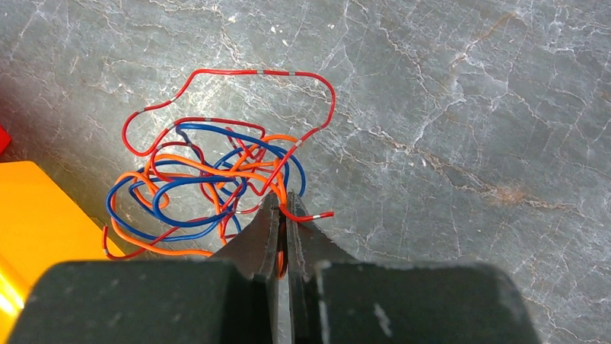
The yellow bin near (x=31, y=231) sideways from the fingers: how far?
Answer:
left 13.5 centimeters
